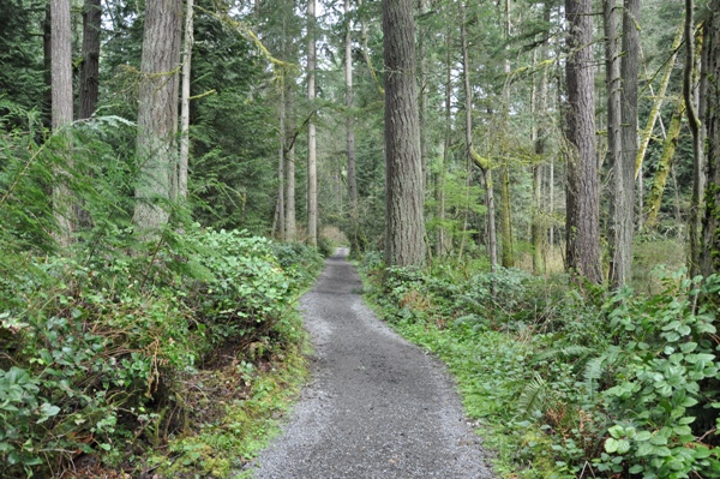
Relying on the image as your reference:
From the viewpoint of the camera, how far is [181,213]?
383 cm

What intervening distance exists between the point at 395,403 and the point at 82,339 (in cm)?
303

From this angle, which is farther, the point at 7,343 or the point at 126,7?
the point at 126,7

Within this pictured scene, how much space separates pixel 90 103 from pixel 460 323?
1288 cm

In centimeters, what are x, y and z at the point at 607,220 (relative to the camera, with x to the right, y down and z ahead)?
(489, -38, 825)

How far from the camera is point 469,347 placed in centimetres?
625

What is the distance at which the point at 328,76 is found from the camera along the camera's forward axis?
18.8 m

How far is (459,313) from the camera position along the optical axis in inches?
317

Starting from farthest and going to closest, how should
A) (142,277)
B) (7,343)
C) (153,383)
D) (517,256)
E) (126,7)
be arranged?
(517,256) → (126,7) → (142,277) → (153,383) → (7,343)

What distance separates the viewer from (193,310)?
4.42 metres

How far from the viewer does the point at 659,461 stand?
2.20 meters

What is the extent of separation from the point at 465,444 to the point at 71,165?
402 centimetres

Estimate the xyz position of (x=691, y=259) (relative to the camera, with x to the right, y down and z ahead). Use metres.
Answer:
(2.33, 0.14, 2.94)

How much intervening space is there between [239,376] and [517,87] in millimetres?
8913

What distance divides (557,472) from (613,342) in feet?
6.95

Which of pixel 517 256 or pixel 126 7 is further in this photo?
pixel 517 256

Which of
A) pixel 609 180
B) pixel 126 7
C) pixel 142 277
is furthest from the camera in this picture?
pixel 126 7

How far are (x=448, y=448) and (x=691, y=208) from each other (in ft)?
8.72

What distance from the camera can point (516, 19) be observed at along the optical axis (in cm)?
1839

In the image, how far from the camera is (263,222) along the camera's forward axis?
14836 mm

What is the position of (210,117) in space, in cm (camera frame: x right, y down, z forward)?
(-442, -362, 1236)

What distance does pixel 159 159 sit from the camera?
3988 millimetres
